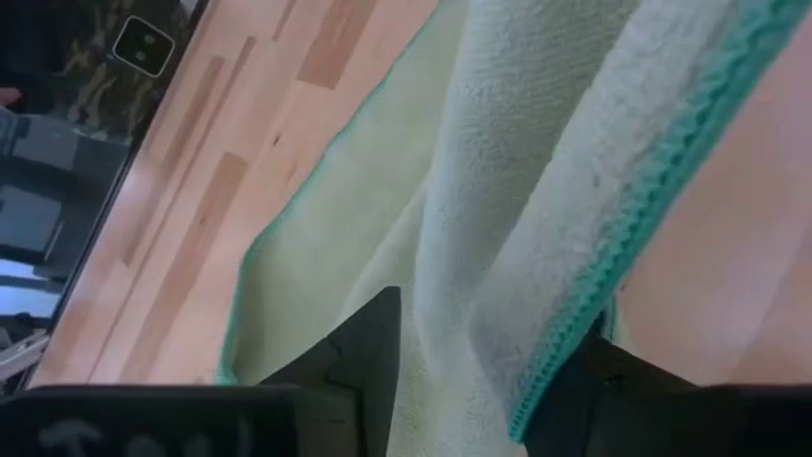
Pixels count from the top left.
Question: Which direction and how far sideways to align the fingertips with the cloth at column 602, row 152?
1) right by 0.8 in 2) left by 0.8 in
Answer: 1

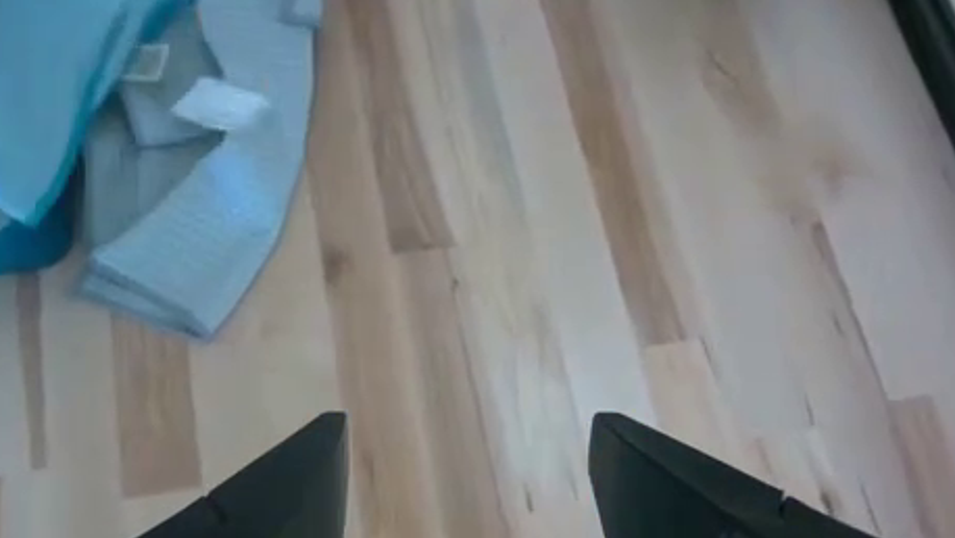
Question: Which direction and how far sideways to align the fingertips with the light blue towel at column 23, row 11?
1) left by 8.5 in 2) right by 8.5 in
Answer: 1

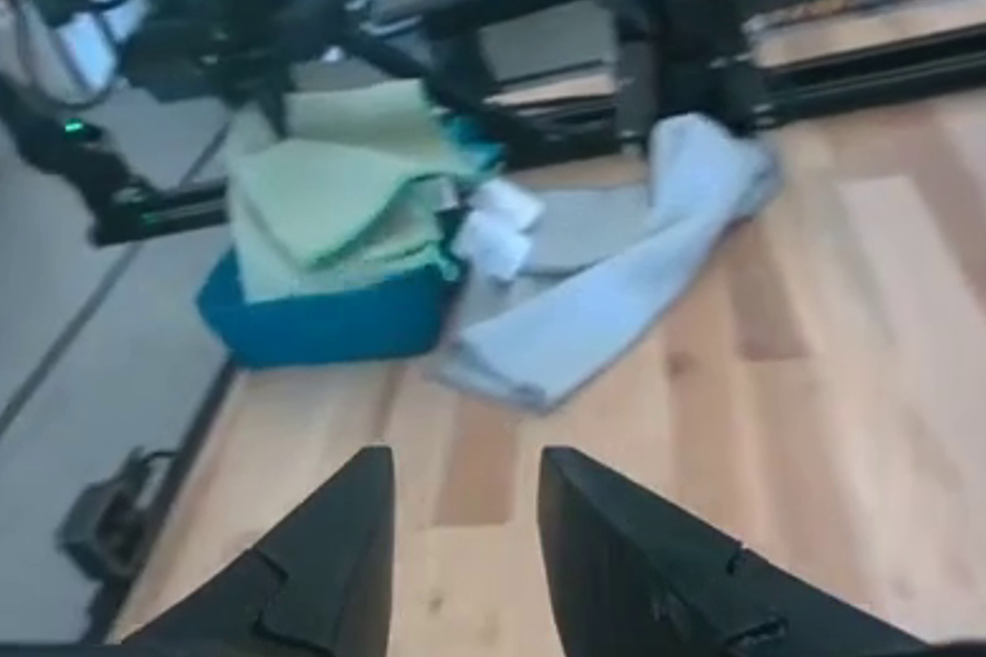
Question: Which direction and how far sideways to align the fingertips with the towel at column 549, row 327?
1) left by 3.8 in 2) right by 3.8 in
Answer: 2

